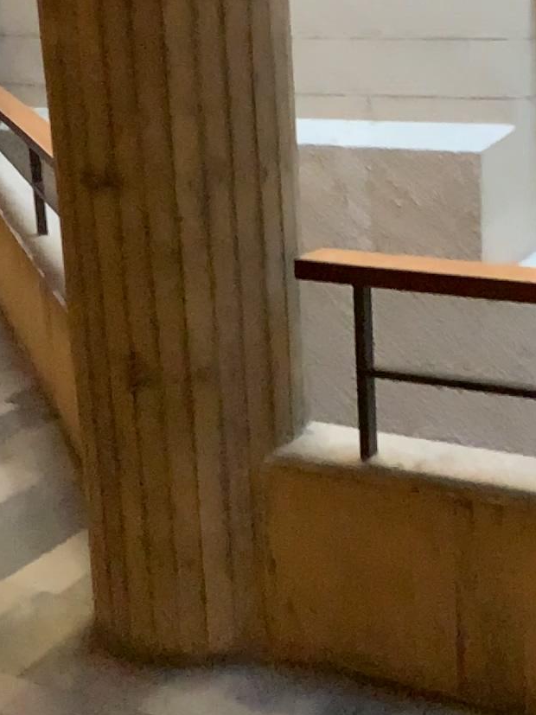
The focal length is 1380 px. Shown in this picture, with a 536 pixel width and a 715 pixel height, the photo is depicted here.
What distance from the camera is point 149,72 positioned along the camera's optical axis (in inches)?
110

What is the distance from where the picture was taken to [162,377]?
2987 mm

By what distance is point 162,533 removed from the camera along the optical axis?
3098mm

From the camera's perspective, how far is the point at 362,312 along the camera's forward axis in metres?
2.99

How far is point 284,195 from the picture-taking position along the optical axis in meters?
3.09

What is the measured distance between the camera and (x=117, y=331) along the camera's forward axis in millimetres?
3011

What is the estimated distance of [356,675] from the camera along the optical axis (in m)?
3.08

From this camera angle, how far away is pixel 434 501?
289 centimetres

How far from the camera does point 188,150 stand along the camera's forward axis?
281cm

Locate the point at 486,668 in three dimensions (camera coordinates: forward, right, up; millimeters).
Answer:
(2907, 454, -645)
